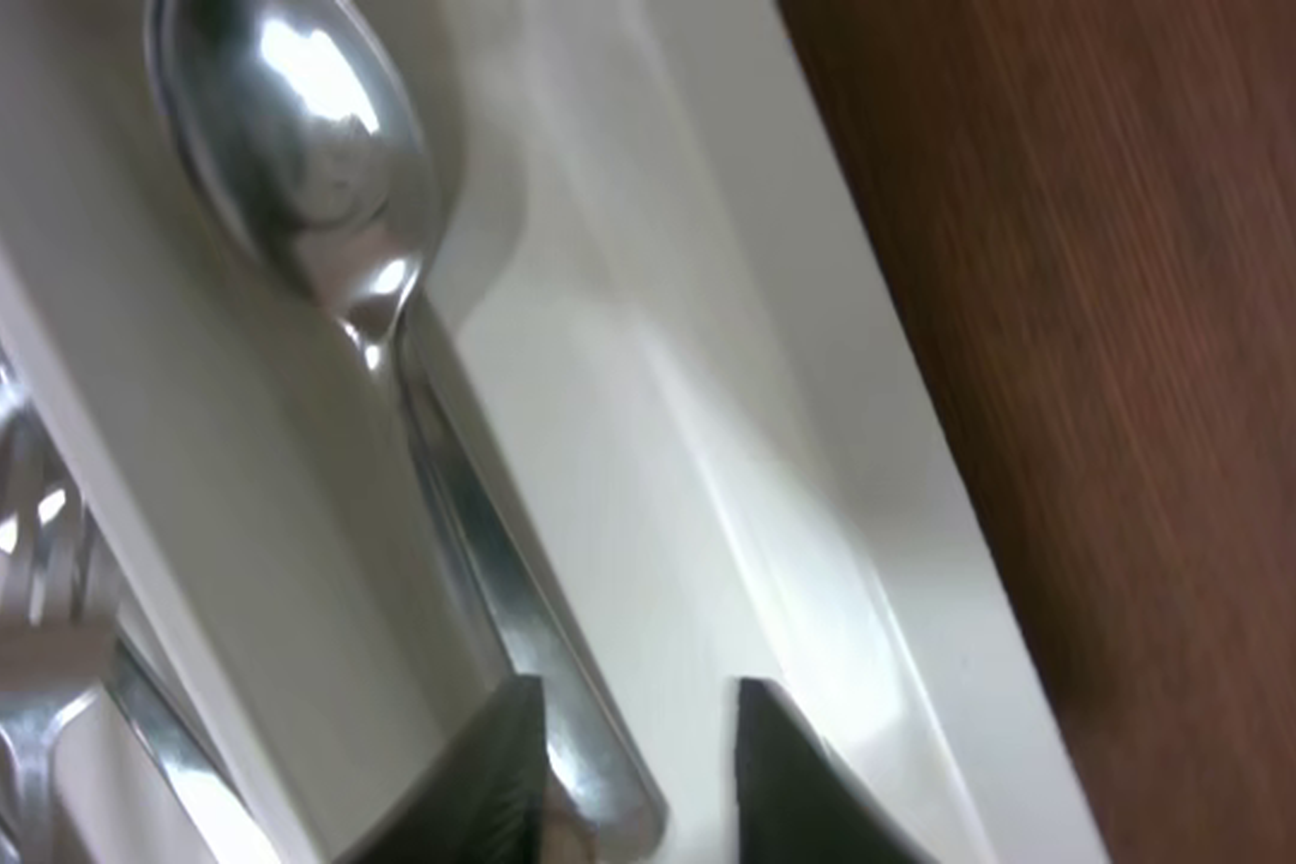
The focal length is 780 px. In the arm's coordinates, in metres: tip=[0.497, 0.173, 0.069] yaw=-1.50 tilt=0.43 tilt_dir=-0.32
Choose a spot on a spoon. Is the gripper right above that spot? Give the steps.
Spoon: at (279, 87)
Spot straight below the gripper: (573, 582)
Gap right in the picture ≈ -0.056 m
Gap up in the picture ≈ 0.096 m
Picture right, in the arm's axes = (cos(yaw), sin(yaw)) = (cos(-1.50), sin(-1.50)) = (0.071, -0.997)
Picture up, in the arm's axes = (-sin(yaw), cos(yaw)) = (0.997, 0.071)
Move = gap right × picture right + gap up × picture up = -0.056 × (0.071, -0.997) + 0.096 × (0.997, 0.071) = (0.092, 0.063) m
Target = tip + move = (0.497, 0.173) + (0.092, 0.063) = (0.589, 0.236) m
Distance to move = √(0.092² + 0.063²) = 0.112 m
Lined up (within 0.02 m)? 0.112 ≥ 0.02, so no
